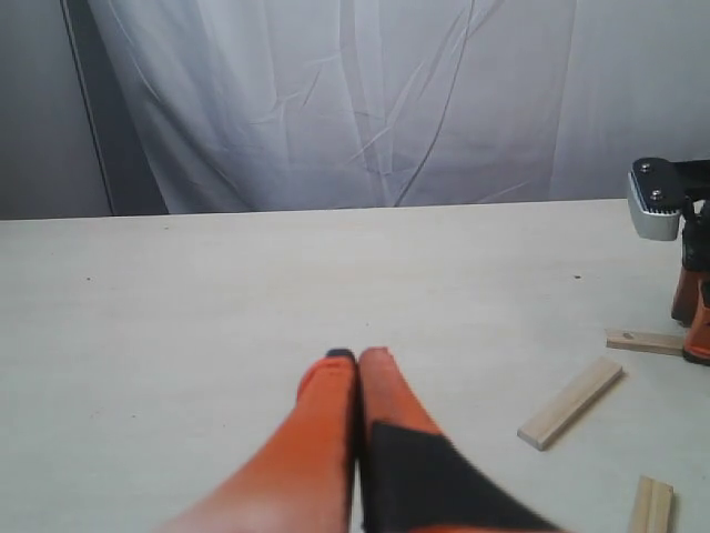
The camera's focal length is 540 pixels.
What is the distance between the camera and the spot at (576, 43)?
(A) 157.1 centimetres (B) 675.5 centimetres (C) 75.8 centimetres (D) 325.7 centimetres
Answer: (C) 75.8 centimetres
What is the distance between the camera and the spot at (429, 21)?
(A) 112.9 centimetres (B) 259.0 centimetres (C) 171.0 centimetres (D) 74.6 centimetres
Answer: (D) 74.6 centimetres
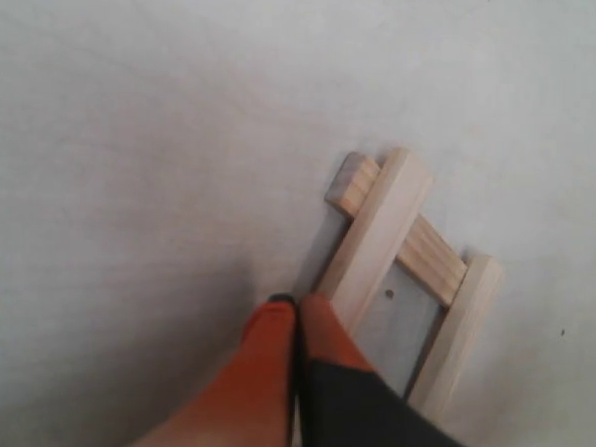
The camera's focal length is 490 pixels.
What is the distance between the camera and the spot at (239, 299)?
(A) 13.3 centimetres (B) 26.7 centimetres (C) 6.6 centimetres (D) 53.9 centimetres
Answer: (A) 13.3 centimetres
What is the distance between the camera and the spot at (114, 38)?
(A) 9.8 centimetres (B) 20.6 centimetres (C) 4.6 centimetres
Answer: (A) 9.8 centimetres
